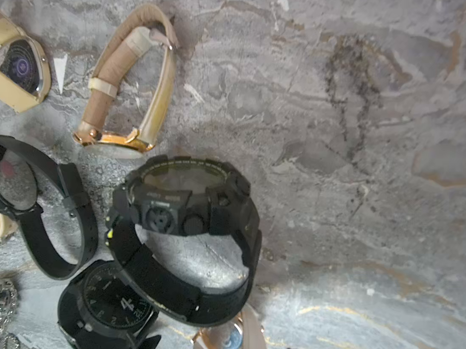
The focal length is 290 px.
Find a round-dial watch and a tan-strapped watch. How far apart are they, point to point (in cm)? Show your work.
Round-dial watch: at (107, 318), depth: about 14.6 cm
Tan-strapped watch: at (136, 38), depth: about 14.3 cm
Difference in the image plane: about 13.3 cm
Depth difference = 14.6 - 14.3 = 0.3 cm
Straight-line distance = sqrt(difference in the image plane^2 + depth difference^2) = sqrt(13.3^2 + 0.3^2) = 13.3 cm
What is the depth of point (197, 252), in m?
0.163
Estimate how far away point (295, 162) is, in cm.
14.0
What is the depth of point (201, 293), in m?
0.163
